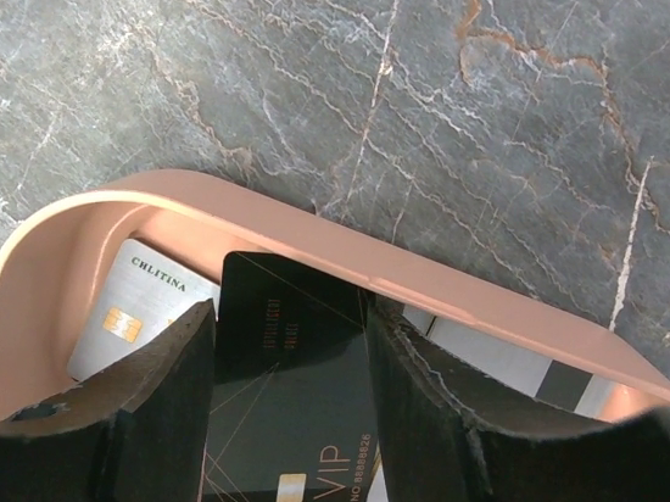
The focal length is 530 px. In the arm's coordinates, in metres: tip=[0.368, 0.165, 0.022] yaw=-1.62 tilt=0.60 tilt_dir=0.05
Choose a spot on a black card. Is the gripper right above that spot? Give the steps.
Black card: pixel (290, 439)
Spot straight below the gripper: (292, 305)
Gap right in the picture ≈ 0.000 m
Gap up in the picture ≈ -0.045 m
Picture right, in the arm's axes = (cos(yaw), sin(yaw)) = (cos(-1.62), sin(-1.62)) = (-0.049, -0.999)
Picture up, in the arm's axes = (-sin(yaw), cos(yaw)) = (0.999, -0.049)
Move = gap right * picture right + gap up * picture up = 0.000 * (-0.049, -0.999) + (-0.045) * (0.999, -0.049) = (-0.045, 0.002) m
Goal = tip + move = (0.368, 0.165) + (-0.045, 0.002) = (0.323, 0.167) m
Length of the move = sqrt((-0.045)^2 + 0.002^2) = 0.045 m
Lined up (within 0.02 m)? 0.045 >= 0.02, so no
